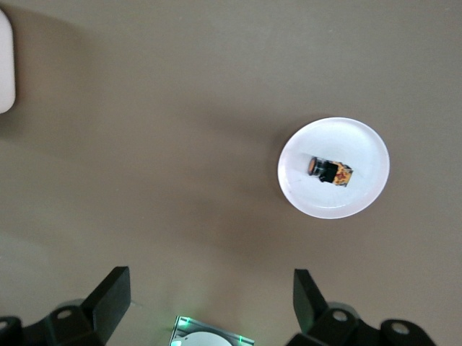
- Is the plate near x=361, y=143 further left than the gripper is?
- no
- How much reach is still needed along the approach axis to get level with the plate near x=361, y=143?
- ~319 mm
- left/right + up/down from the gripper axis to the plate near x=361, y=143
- 233 mm to the right and 75 mm up
